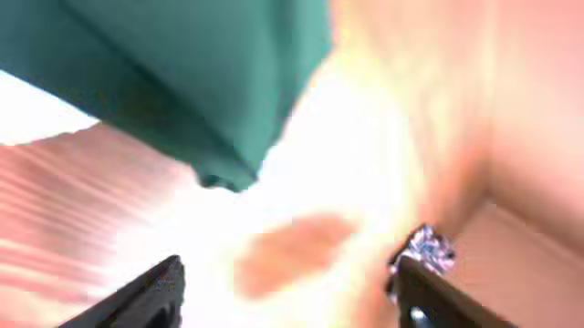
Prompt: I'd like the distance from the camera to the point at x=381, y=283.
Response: 31.8 inches.

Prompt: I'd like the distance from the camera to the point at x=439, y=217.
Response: 32.6 inches.

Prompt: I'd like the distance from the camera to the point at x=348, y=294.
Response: 27.0 inches.

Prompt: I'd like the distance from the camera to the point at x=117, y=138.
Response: 8.6 inches.

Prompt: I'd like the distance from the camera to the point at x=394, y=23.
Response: 13.2 inches.

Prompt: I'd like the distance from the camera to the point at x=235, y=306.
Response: 16.7 inches.

